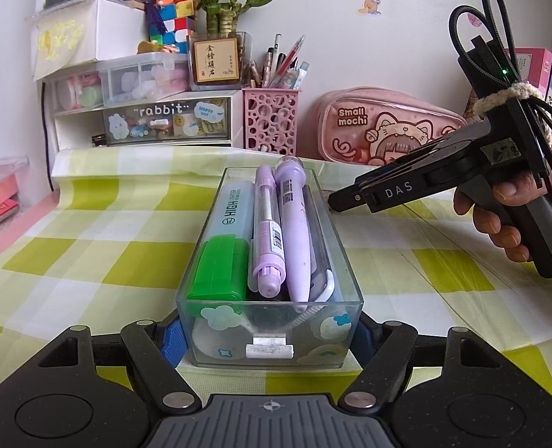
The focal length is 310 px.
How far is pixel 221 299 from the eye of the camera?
0.363 ft

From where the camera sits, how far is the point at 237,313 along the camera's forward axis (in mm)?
111

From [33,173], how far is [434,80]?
27.86 inches

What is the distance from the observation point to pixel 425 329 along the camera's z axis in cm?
15.2

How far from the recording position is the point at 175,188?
1.025 ft

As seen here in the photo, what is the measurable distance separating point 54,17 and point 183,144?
8.39 inches

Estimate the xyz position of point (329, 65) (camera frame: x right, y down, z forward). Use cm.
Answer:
(7.9, -23.4, 40.5)

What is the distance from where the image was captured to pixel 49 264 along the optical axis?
0.190 meters

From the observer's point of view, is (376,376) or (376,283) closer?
(376,376)

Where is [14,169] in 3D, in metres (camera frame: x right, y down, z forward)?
(-0.485, -0.109, 0.412)

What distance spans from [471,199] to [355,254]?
10.3 centimetres

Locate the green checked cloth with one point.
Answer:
[66,257]

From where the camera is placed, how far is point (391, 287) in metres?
0.185

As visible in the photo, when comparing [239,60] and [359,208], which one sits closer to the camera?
[359,208]

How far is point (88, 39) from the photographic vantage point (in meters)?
0.217

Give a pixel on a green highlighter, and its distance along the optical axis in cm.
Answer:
(221, 269), 12.2 cm

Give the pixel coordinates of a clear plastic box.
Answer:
[270,331]

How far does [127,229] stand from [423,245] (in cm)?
24.7

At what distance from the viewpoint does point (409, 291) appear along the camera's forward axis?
0.181m

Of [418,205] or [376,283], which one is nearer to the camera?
[376,283]
